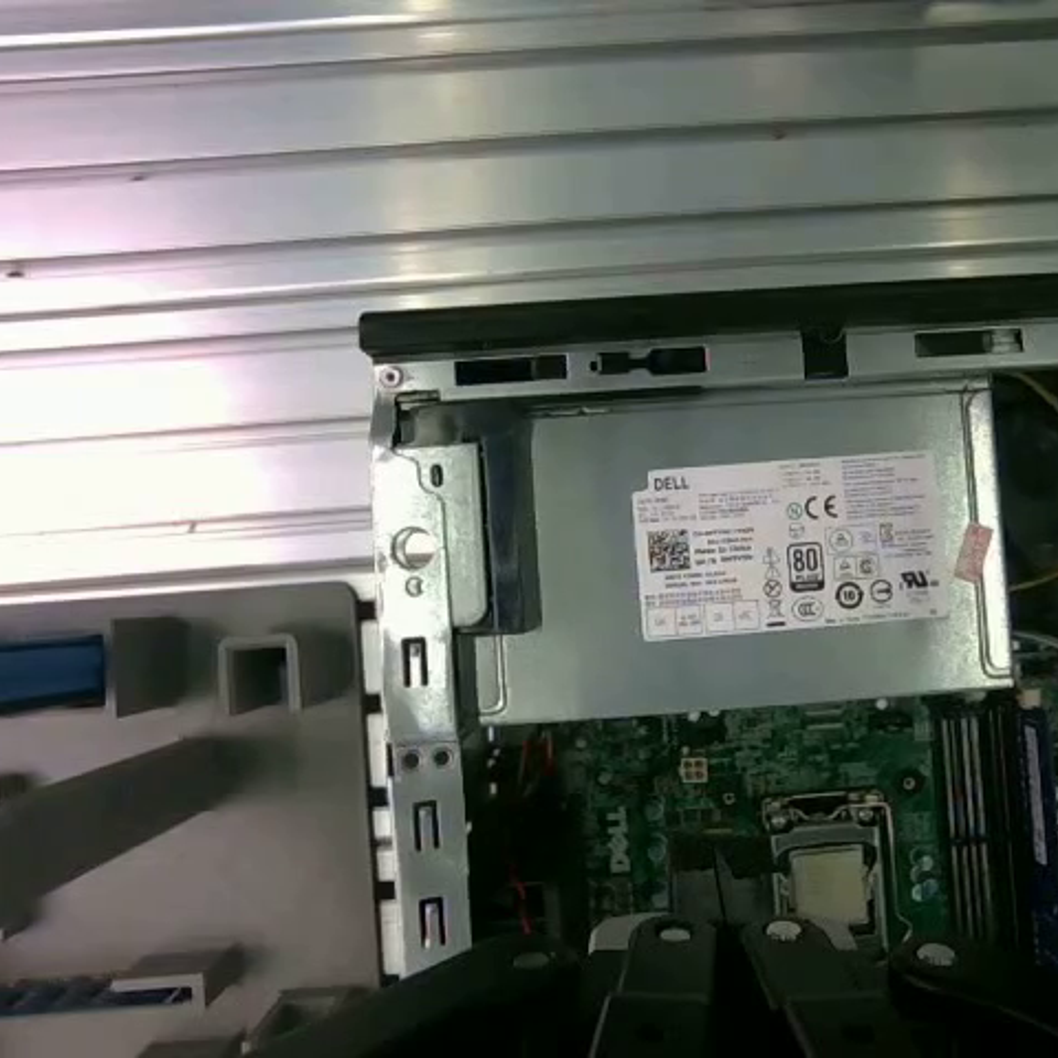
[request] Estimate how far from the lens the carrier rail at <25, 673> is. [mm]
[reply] 288
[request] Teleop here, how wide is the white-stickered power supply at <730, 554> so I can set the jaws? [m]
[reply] 0.11
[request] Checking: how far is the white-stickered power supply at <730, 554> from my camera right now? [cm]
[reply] 22
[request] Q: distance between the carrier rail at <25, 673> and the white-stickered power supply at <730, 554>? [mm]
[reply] 243
